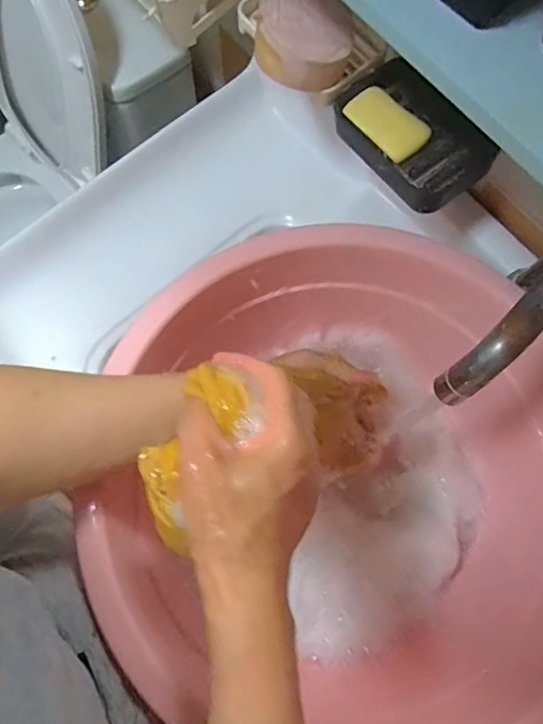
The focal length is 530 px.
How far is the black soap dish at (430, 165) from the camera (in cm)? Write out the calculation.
Edge pixels: (358, 80), (468, 190)
Real span ≈ 14.3 cm
Apparent span = √((468 − 358)² + (190 − 80)²) = 156 px
Depth = focal length × real span ÷ apparent span = 530 × 14.3 ÷ 156 = 48.6 cm
